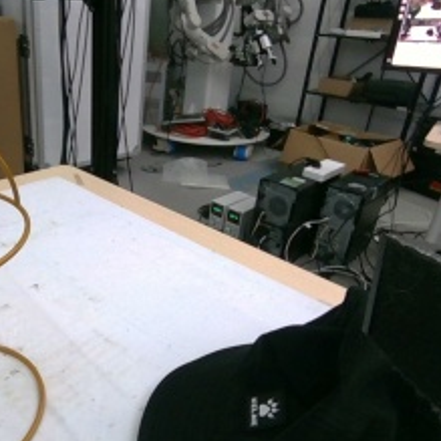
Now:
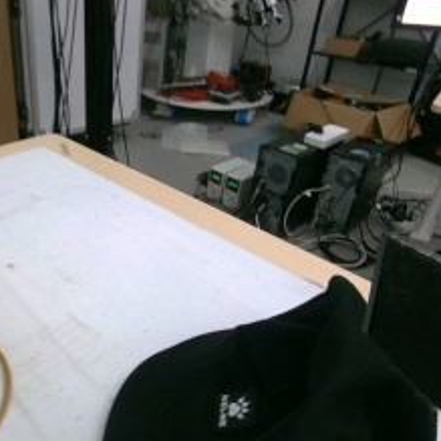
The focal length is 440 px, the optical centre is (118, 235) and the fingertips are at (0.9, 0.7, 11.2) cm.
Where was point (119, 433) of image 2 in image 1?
[154, 436]
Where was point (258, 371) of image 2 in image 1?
[286, 374]
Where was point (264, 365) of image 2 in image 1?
[292, 367]
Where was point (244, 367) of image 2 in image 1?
[272, 372]
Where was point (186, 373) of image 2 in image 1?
[213, 381]
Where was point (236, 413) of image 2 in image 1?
[266, 413]
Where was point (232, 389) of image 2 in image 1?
[261, 392]
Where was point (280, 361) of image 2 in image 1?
[308, 361]
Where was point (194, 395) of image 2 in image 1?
[224, 399]
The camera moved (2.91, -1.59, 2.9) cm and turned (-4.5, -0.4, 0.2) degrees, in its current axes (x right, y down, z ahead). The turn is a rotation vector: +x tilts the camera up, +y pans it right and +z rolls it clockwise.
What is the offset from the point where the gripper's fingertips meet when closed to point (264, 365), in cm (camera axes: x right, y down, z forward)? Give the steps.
Same point in image 1: (292, 367)
Lens distortion: small
Without the rotation = (292, 367) rotated by (4.5, 0.4, -0.2) degrees = (292, 330)
Parallax in y = 330 - 365 = -35 px
Pixels from centre = 330 - 235 = 95 px
Depth = (focal length × move down - pixels from centre × move ahead) / parallax = (440 × (-1.59) - 95 × 2.9) / (-35) = (-699.6 - 275.5) / (-35) = -975.1 / (-35) = 27.9 cm
Right of the camera = (x - centre x) × depth / focal length = (264 - 118) × 27.9 / 440 = 9.3 cm
Down from the camera = (y - centre y) × depth / focal length = (365 - 235) × 27.9 / 440 = 8.2 cm
Offset = (right, down, depth) - fingertips = (9.3, 8.2, 27.9) - (0.9, 0.7, 11.2) = (8.4, 7.5, 16.7) cm
Would the fingertips close on that exact spot? no
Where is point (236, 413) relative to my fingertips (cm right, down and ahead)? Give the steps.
Same point in image 1: (266, 413)
Lens distortion: small
Without the rotation = (266, 413) rotated by (4.5, 0.4, -0.2) degrees = (266, 374)
Parallax in y = 374 - 413 = -39 px
Pixels from centre = 374 - 235 = 139 px
Depth = (focal length × move down - pixels from centre × move ahead) / parallax = (440 × (-1.59) - 139 × 2.9) / (-39) = (-699.6 - 403.1) / (-39) = -1102.7 / (-39) = 28.3 cm
Right of the camera ≈ 7.6 cm
Down from the camera ≈ 11.6 cm
Offset = (right, down, depth) - fingertips = (7.6, 11.6, 28.3) - (0.9, 0.7, 11.2) = (6.7, 10.9, 17.1) cm
Would the fingertips close on that exact spot? no
